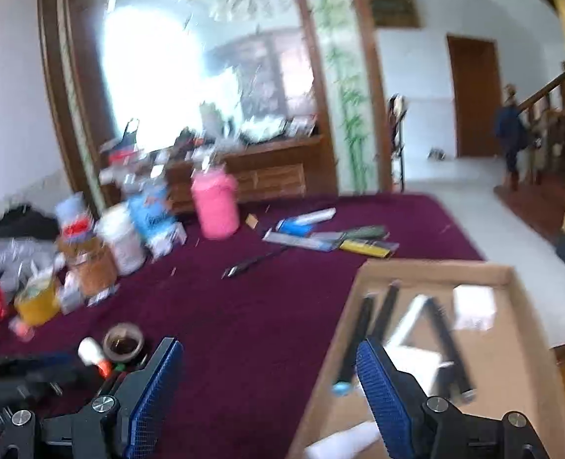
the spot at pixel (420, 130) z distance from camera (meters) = 4.17
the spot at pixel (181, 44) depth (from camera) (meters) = 1.29
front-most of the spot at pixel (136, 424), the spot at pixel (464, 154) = spot at pixel (136, 424)
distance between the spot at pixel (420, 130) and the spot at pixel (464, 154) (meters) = 0.85
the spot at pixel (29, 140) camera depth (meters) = 1.28
